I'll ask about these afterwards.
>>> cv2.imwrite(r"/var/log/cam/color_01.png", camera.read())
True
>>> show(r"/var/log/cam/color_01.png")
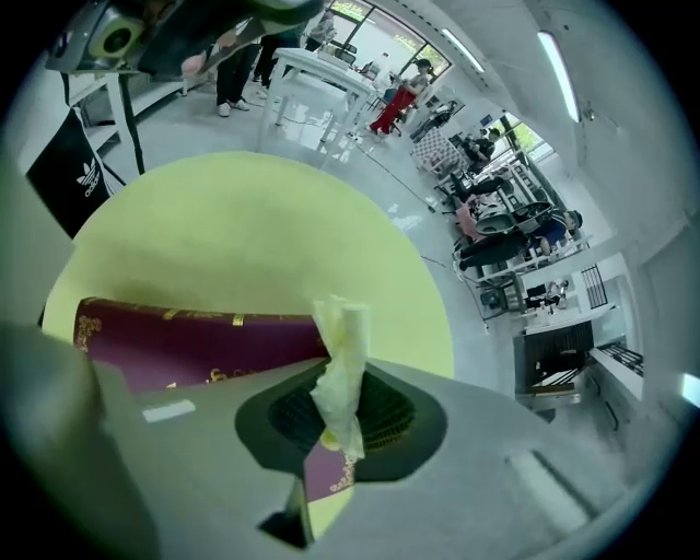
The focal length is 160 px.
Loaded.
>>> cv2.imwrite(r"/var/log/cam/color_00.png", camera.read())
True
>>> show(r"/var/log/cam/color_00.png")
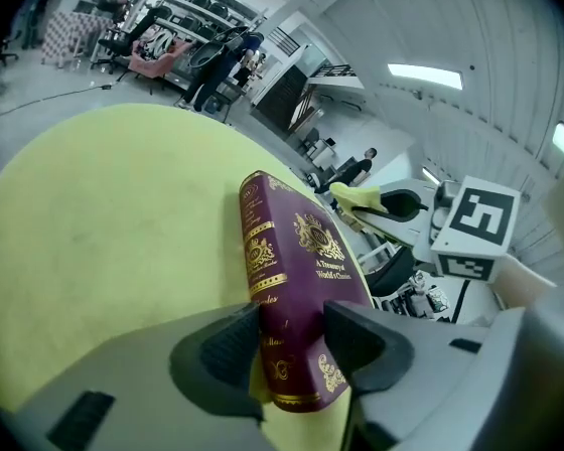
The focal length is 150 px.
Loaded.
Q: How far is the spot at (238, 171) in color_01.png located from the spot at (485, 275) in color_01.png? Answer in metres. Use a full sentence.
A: The actual distance between the spot at (238, 171) in color_01.png and the spot at (485, 275) in color_01.png is close to 3.14 m.
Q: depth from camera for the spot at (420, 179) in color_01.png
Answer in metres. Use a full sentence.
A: Judging by eye, the spot at (420, 179) in color_01.png is 2.39 m from the camera.
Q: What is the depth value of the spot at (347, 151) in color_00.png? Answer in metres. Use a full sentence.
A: The spot at (347, 151) in color_00.png is at a depth of 3.89 m.
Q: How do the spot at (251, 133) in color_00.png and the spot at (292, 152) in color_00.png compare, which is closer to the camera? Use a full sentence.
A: The spot at (251, 133) in color_00.png and the spot at (292, 152) in color_00.png differ in depth, and the closer of them is the spot at (251, 133) in color_00.png.
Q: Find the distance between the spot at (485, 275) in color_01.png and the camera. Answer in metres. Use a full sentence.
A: The spot at (485, 275) in color_01.png appears at a camera distance of 2.21 m.
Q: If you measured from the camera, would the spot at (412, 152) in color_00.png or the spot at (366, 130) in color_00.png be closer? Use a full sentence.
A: Between the spot at (412, 152) in color_00.png and the spot at (366, 130) in color_00.png, the one more in the foreground is the spot at (412, 152) in color_00.png.
